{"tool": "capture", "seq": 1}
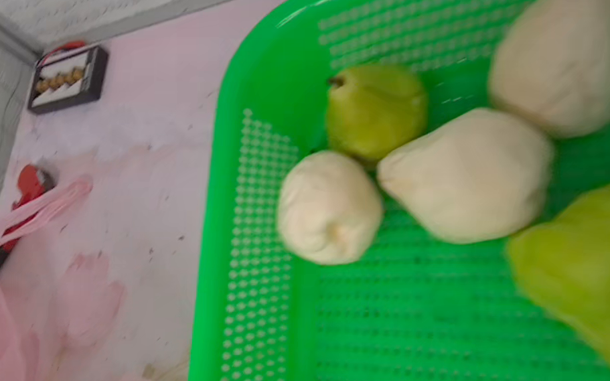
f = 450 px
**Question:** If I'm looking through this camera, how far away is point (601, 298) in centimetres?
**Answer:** 25.6cm

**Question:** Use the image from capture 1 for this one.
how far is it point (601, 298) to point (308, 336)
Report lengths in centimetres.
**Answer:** 16.9cm

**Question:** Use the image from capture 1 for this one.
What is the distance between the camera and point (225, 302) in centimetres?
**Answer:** 29.2cm

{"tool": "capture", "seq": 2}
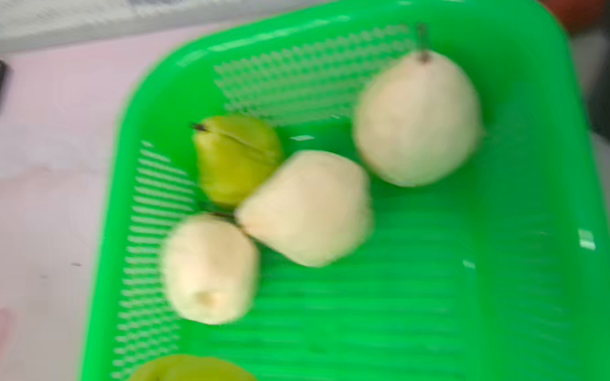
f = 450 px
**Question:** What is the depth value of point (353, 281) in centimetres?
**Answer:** 34.1cm

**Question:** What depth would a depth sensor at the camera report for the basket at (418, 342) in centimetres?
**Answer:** 31.9cm

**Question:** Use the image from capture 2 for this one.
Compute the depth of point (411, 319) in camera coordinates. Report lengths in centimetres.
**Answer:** 32.6cm

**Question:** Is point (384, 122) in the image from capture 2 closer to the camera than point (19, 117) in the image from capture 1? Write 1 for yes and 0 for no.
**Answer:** 1

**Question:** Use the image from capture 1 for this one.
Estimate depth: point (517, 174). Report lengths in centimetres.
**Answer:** 28.0cm

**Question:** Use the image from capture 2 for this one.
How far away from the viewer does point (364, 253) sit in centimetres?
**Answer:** 34.8cm

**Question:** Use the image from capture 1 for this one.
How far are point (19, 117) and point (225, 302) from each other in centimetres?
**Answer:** 60.5cm

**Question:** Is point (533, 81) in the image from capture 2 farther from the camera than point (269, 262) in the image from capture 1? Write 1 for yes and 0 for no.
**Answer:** 0

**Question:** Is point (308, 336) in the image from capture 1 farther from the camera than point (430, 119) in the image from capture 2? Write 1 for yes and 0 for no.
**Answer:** 1

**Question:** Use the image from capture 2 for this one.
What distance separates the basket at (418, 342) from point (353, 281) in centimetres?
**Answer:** 5.4cm

